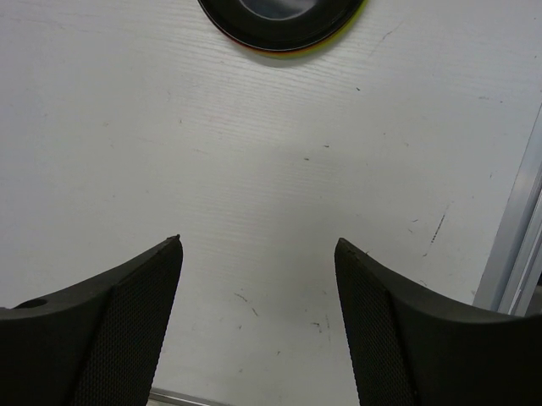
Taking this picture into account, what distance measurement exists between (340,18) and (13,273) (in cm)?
43.8

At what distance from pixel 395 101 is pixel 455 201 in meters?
0.110

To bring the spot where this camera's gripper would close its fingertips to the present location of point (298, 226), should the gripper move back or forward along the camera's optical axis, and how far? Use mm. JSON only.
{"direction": "forward", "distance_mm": 182}

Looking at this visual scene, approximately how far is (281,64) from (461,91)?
0.161 meters

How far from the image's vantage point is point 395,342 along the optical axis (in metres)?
0.076

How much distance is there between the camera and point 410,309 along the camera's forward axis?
0.073 metres

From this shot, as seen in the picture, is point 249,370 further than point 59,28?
Yes

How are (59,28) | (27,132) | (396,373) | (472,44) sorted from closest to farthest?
(396,373) → (472,44) → (59,28) → (27,132)

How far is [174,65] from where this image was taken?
0.310 metres

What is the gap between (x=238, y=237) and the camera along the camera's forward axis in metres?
0.341

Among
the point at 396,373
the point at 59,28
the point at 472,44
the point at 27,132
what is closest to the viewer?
the point at 396,373

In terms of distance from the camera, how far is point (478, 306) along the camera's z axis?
0.331 metres

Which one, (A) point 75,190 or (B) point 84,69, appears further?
(A) point 75,190

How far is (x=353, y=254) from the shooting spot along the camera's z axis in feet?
0.396

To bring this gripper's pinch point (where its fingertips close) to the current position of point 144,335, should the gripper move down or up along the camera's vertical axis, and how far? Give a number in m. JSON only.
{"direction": "down", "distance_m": 0.024}

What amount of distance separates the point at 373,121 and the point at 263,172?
0.112m

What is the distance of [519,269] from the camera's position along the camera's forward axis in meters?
0.324

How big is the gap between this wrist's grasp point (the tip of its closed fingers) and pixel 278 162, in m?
0.181

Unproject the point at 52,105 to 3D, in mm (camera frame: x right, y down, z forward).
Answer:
(-221, -104, 332)

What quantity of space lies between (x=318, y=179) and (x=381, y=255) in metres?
0.099

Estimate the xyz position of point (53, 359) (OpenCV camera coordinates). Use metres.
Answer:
(-0.041, 0.029, 0.062)

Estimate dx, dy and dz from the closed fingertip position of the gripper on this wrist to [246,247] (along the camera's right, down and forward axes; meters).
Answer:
(-0.019, 0.024, 0.193)

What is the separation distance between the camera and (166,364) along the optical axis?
386mm

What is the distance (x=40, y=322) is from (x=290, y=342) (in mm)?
335

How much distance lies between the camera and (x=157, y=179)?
0.337 meters

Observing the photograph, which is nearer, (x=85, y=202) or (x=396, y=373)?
(x=396, y=373)

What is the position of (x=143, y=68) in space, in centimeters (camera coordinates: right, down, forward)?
(-12.2, -13.4, 31.4)
